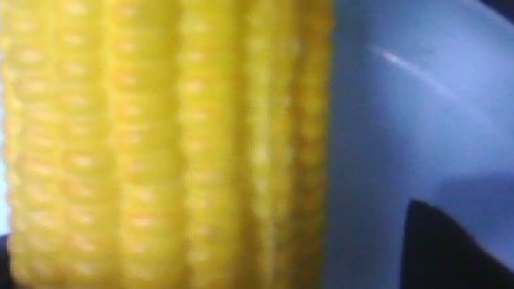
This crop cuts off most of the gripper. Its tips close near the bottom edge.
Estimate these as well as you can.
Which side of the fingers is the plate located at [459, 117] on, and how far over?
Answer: Centering the tool tip on the plate located at [459, 117] calls for a sideways translation of 4.4 centimetres right.
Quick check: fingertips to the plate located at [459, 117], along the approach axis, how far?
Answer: The forward distance from the fingertips along the approach axis to the plate located at [459, 117] is 2.1 centimetres.
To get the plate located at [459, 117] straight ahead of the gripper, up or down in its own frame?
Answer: To aim directly at the plate located at [459, 117], the end effector must shift, in its own frame, up.
